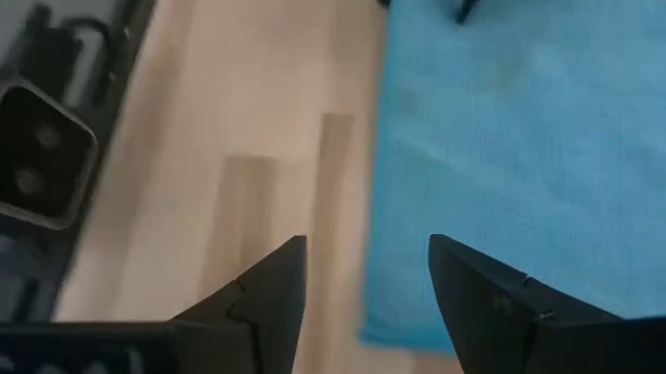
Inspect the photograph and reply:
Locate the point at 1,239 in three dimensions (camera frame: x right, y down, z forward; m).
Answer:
(-0.131, 0.021, 0.137)

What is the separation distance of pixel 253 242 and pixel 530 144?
0.438 feet

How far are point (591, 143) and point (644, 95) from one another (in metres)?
0.043

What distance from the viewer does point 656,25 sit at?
0.189 meters

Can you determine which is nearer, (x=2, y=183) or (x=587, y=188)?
(x=2, y=183)

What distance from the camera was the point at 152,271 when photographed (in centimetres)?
13.9

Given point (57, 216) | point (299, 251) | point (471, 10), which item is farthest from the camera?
point (471, 10)

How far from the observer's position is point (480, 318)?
0.249 feet

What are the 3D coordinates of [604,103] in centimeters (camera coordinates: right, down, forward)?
(13.5, -4.2, 17.0)

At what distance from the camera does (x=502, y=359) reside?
0.068 m

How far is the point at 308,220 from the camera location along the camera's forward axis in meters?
0.148

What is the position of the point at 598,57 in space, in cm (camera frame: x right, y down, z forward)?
(13.9, -6.8, 18.0)

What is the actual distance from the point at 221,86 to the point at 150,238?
0.258ft

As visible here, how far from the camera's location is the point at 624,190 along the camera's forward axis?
0.155 metres

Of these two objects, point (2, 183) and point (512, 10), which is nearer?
point (2, 183)

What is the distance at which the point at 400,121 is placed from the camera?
0.542ft

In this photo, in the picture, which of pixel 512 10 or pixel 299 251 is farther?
pixel 512 10

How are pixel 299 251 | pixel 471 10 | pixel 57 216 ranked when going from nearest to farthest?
pixel 299 251 < pixel 57 216 < pixel 471 10

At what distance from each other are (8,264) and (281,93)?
0.132 metres

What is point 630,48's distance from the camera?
0.598 feet

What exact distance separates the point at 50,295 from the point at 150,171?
6.0cm

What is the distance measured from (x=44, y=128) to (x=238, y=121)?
0.072m

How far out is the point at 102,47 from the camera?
17.4 centimetres
